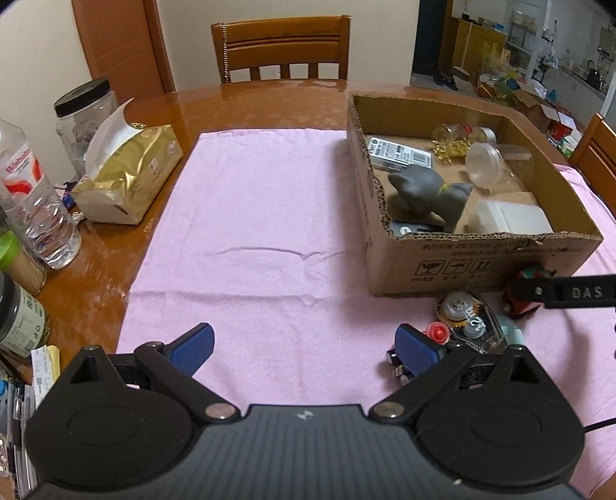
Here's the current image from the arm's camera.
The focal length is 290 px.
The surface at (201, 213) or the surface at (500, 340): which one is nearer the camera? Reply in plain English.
Going with the surface at (500, 340).
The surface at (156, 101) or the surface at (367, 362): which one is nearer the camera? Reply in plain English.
Going with the surface at (367, 362).
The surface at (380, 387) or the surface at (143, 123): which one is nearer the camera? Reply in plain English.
Going with the surface at (380, 387).
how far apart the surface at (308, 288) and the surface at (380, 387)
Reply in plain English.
99 millimeters or so.
